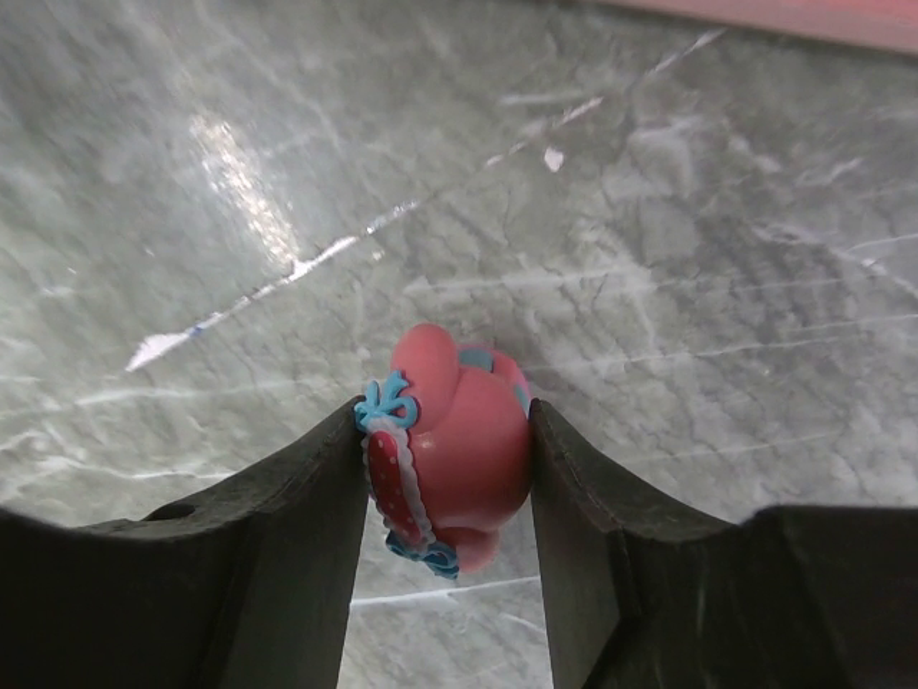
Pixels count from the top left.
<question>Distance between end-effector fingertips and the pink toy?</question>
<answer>approx. 26 mm</answer>
